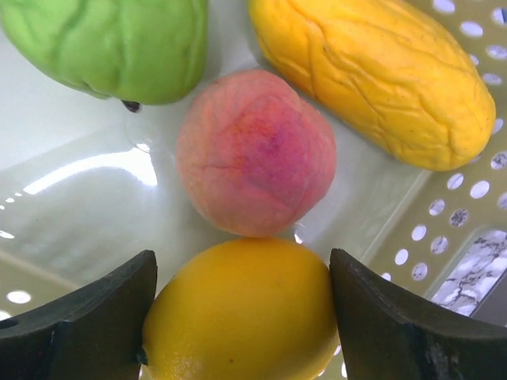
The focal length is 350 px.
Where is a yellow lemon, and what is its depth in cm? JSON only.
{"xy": [240, 331], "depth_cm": 10.7}
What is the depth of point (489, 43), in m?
0.14
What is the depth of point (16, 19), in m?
0.10
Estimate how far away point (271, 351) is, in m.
0.11
